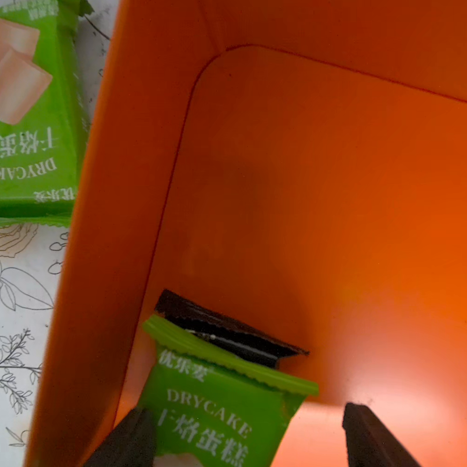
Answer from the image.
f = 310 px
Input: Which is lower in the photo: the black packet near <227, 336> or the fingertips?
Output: In the photo, the fingertips appear lower than the black packet near <227, 336>.
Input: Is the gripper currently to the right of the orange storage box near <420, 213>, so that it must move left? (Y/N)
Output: N
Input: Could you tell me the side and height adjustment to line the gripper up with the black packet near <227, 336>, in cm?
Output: Aiming the tool tip at the black packet near <227, 336> without moving forward requires 0.5 cm left and 1.4 cm up.
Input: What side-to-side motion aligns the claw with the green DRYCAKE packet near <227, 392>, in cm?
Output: The lateral offset of the green DRYCAKE packet near <227, 392> from the gripper fingertips is 0.4 cm left.
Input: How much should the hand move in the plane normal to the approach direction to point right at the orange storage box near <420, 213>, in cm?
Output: To center the orange storage box near <420, 213> on the tool axis, the gripper moves 6.5 cm right and 4.5 cm up.
